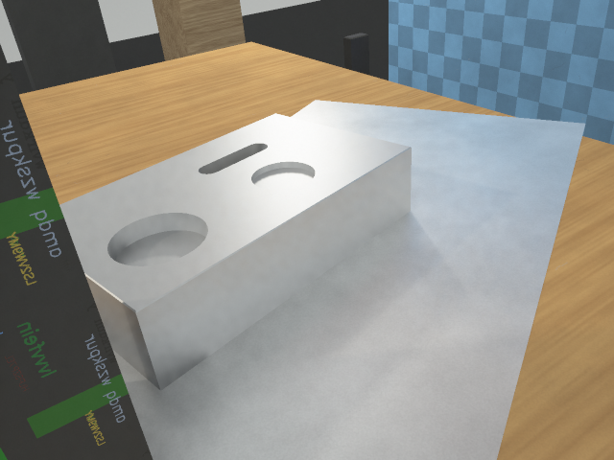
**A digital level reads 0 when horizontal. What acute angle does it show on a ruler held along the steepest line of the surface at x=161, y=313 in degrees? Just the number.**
90

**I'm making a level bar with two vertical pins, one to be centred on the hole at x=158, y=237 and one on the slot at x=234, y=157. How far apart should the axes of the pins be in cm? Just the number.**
8.2

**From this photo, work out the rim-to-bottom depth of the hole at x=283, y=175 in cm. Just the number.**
0.3

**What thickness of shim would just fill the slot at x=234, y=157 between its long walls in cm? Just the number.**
1.2

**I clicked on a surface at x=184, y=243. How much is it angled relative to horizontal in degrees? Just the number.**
0

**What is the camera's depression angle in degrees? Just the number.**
31

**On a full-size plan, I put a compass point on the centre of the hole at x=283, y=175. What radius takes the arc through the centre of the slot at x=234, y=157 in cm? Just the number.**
3.9

